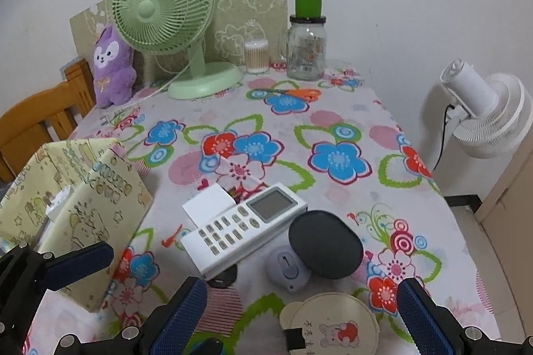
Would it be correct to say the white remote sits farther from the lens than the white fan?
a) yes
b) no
b

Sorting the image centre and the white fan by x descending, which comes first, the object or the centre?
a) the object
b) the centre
a

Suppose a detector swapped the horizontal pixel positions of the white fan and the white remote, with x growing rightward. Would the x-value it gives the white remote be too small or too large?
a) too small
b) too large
b

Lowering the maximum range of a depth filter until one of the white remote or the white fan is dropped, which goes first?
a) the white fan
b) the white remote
a

